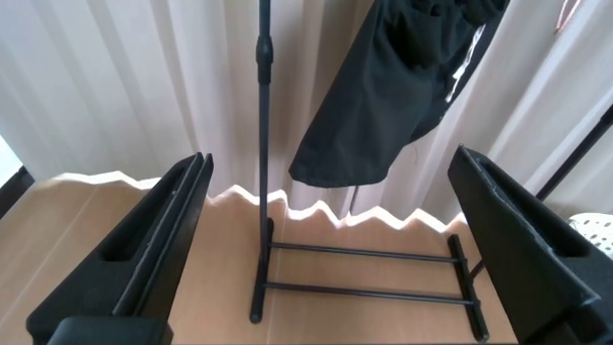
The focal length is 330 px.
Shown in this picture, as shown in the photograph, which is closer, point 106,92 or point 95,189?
point 106,92

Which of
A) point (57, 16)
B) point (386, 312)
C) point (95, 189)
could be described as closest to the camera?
point (57, 16)

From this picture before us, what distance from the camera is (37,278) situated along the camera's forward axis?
111.0 centimetres

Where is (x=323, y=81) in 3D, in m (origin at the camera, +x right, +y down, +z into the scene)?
(0.047, -0.261, 0.944)

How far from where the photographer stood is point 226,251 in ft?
4.00

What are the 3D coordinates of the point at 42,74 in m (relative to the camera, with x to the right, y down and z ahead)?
(-0.800, -0.299, 0.991)

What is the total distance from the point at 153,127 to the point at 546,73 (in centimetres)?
118.7

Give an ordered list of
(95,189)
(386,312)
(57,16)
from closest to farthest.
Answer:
(57,16), (386,312), (95,189)

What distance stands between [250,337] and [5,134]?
115.7 centimetres

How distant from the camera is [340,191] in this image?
4.025 ft

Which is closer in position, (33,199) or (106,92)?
(106,92)

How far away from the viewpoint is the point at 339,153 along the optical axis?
0.51 meters

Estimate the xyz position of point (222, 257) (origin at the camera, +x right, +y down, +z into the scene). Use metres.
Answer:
(-0.309, 0.313, 1.202)

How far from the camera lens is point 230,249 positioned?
122.6 cm

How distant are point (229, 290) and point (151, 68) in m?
0.75

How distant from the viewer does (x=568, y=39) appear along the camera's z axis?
775mm

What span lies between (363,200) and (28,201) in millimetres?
1357

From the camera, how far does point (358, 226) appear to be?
132.7 centimetres

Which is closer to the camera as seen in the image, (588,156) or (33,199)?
(588,156)

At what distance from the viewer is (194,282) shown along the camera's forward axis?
112.8 cm

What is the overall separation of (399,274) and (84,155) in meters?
1.28

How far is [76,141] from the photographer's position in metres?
1.21

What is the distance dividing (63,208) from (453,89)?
1471 mm
